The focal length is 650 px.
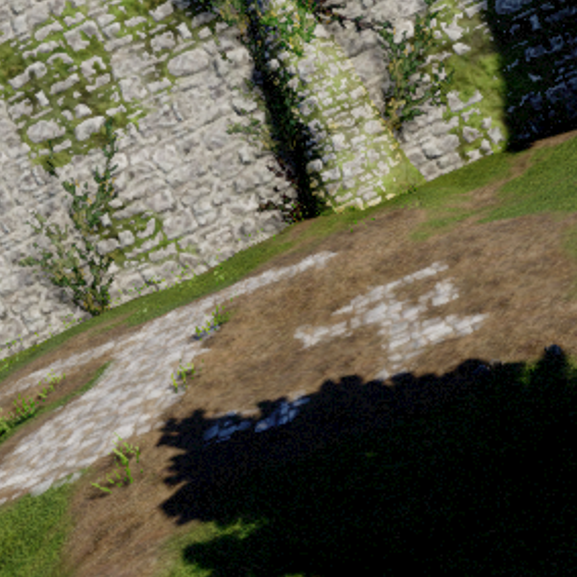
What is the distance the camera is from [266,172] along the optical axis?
20.8 meters

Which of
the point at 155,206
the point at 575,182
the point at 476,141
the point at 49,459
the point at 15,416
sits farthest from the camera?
the point at 155,206

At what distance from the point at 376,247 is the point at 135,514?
8.07m

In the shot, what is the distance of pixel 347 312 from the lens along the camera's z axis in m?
13.6

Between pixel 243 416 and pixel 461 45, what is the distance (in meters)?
13.3

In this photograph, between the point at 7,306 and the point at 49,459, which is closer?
the point at 49,459

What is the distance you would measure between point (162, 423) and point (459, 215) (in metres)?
8.68

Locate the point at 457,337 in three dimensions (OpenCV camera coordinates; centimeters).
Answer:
(267, 71, 1032)

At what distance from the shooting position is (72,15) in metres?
19.9

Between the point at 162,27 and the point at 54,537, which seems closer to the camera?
the point at 54,537

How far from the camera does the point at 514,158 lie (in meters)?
18.5

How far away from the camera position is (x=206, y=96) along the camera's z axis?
796 inches

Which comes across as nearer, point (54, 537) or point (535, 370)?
point (535, 370)

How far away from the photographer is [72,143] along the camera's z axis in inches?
839

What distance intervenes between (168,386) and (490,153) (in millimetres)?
12092

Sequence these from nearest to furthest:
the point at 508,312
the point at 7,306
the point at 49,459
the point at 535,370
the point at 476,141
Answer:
1. the point at 535,370
2. the point at 508,312
3. the point at 49,459
4. the point at 476,141
5. the point at 7,306

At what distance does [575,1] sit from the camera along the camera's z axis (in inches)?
694

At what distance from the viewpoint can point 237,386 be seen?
12531 millimetres

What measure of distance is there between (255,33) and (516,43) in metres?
8.08

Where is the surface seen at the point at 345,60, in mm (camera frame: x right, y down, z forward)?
(1733, -7021, 19088)

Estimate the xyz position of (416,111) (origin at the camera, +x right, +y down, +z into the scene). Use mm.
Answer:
(3967, -5477, 19230)

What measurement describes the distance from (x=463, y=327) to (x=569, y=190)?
6.43 m

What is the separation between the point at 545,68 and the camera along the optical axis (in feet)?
60.6
